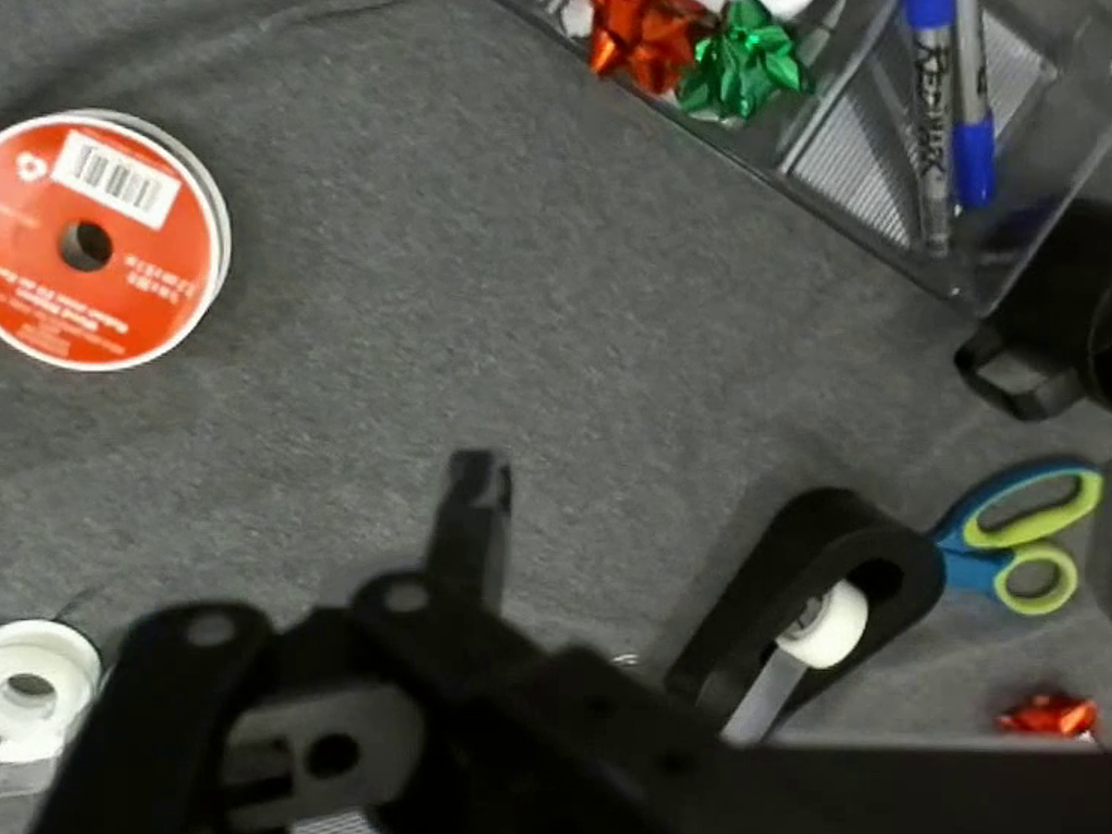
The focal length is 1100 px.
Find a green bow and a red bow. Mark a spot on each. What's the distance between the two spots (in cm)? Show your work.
Green bow: pixel (749, 68), depth ~ 41.8 cm
Red bow: pixel (649, 15), depth ~ 40.5 cm
Offset across the image ~ 4.2 cm
Depth offset = 41.8 - 40.5 = 1.3 cm
Distance = sqrt(offset across the image**2 + depth offset**2) = sqrt(4.2**2 + 1.3**2) = 4.4 cm
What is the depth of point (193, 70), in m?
0.436
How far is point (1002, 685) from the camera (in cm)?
60.1
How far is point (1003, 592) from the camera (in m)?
0.570
